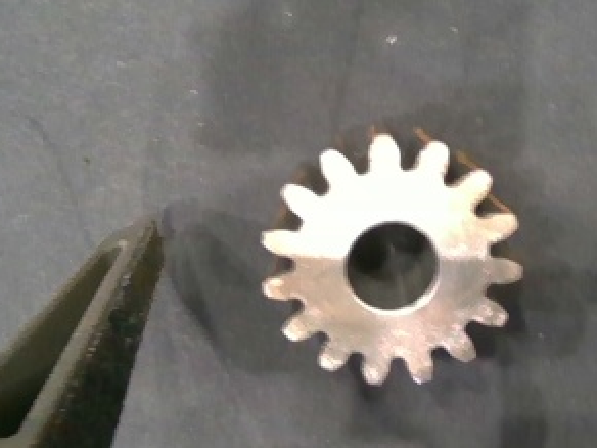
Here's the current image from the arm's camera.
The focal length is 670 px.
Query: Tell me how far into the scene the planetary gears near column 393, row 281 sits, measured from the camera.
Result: 0.130 metres
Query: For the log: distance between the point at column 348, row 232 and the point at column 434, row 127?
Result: 0.031 metres
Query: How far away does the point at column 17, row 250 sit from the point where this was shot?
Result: 0.137 metres
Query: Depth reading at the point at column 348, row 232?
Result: 0.109 metres
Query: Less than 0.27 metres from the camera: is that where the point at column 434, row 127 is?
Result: yes
